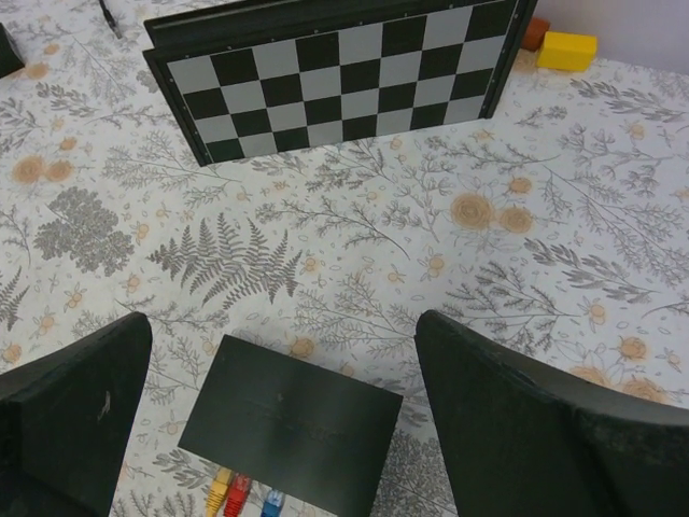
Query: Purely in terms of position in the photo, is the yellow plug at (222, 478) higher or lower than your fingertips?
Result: lower
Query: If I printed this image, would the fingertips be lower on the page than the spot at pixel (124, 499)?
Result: no
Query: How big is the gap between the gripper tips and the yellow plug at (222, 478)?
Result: 0.274 m
